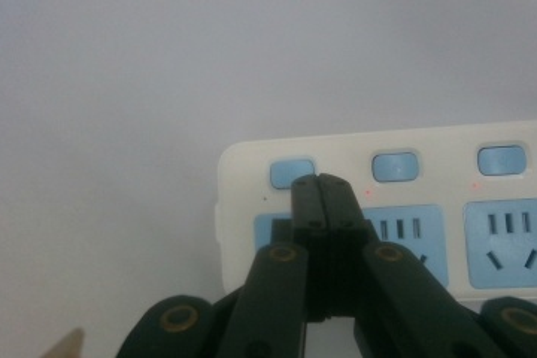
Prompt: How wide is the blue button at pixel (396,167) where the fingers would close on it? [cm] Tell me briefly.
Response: Approximately 1.1 cm.

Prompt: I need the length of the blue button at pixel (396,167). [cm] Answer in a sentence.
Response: It's 1.8 cm long.

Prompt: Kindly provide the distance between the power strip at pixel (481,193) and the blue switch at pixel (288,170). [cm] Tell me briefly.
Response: Somewhere around 7.8 cm.

